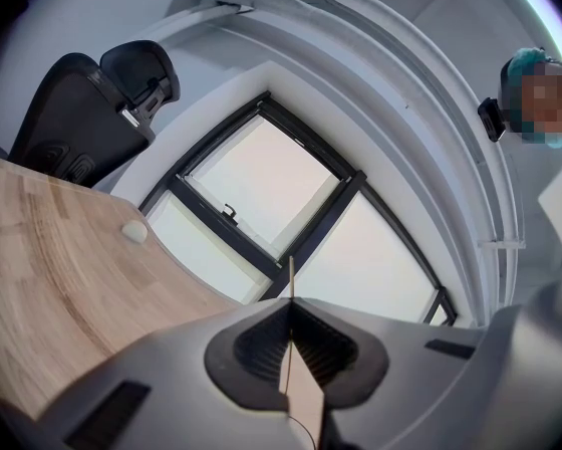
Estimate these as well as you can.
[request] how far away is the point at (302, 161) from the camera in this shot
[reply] 37.2 inches
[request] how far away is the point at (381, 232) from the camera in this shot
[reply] 40.4 inches
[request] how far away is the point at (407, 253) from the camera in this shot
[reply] 41.9 inches
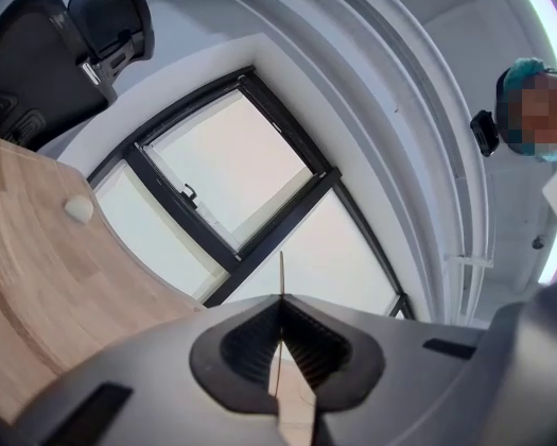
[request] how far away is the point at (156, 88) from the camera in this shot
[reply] 17.2 inches
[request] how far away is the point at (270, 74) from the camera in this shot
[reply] 28.9 inches
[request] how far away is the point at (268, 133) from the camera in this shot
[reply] 34.9 inches
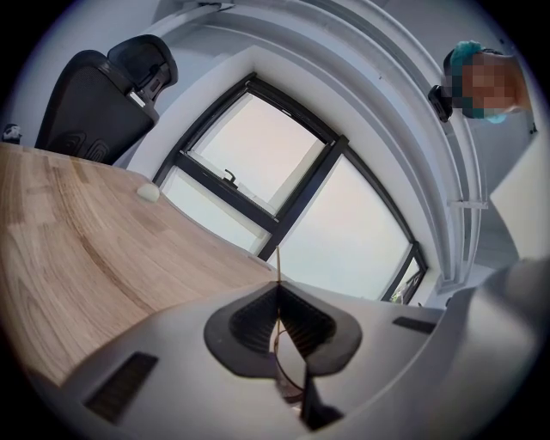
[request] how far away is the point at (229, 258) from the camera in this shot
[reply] 15.3 inches
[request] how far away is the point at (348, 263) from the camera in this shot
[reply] 40.8 inches
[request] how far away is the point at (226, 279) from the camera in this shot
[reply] 11.0 inches
